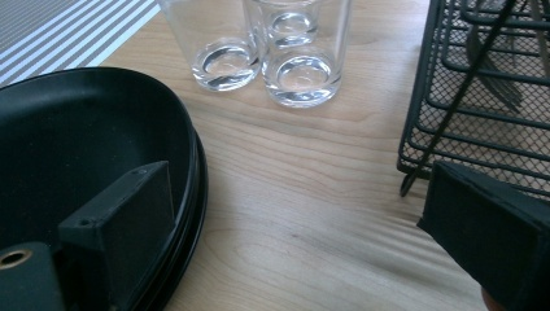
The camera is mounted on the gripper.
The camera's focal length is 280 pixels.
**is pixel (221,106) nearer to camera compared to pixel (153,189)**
No.

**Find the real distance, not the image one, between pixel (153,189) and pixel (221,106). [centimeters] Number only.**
16.6

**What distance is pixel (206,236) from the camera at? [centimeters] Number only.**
17.1

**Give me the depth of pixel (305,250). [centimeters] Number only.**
15.9

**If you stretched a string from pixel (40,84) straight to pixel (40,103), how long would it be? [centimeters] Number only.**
1.4

